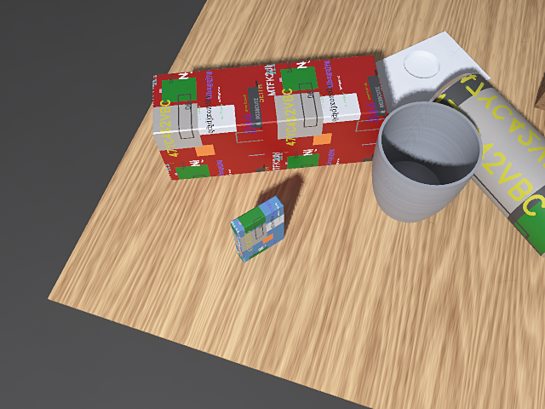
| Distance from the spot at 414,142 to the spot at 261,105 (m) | 0.11 |
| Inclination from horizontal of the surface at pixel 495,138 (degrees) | 30 |
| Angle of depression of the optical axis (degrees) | 63 |
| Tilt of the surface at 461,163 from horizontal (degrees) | 85 |
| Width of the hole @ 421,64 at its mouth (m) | 0.03 |
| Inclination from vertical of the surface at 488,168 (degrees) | 24 |
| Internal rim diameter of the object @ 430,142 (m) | 0.06 |
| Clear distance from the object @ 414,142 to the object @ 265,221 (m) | 0.07 |
